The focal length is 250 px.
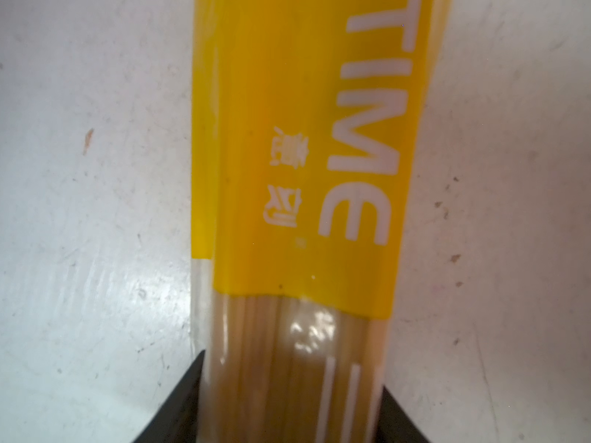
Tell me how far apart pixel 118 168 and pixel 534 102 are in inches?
6.15

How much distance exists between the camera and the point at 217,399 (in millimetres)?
66

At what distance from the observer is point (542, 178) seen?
10.0cm

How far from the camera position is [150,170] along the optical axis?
3.57 inches

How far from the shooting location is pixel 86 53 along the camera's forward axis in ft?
0.283

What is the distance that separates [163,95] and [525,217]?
143mm

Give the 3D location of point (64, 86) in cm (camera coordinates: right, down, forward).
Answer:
(-8.8, -4.8, 8.6)

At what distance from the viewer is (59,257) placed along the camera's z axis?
91mm

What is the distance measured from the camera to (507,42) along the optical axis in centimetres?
9.6

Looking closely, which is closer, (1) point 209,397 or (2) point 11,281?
(1) point 209,397

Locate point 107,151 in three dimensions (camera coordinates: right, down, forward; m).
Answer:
(-0.072, -0.025, 0.089)

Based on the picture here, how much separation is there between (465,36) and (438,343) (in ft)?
0.354

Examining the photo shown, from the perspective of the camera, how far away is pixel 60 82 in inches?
3.39

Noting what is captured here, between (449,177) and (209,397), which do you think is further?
(449,177)

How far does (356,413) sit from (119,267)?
9.4 cm

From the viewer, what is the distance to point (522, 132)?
0.325 ft

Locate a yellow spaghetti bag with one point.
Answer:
(301, 153)
